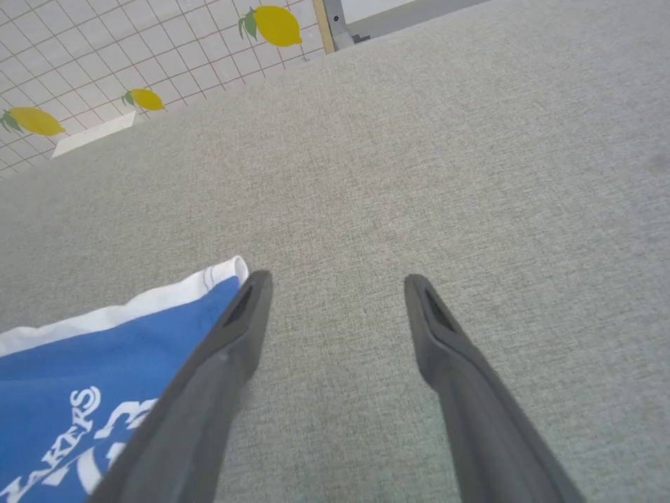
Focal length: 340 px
For this image, determine the depth of pixel (350, 158). Give it in metres.
Answer:
0.204 metres
From where this photo was taken, how far away is pixel (129, 263), in metres?
Answer:
0.200 metres
depth check: pixel (424, 169) beyond pixel (19, 182)?
Answer:
no
What's the z-distance of pixel (645, 84) from the camera, in metres?
Answer:
0.187 metres
Pixel (333, 107) closer than 0.2 metres to the lens?
Answer:
no
Would you say pixel (171, 165) sits under 0.5 metres away from the camera?
Answer:
yes
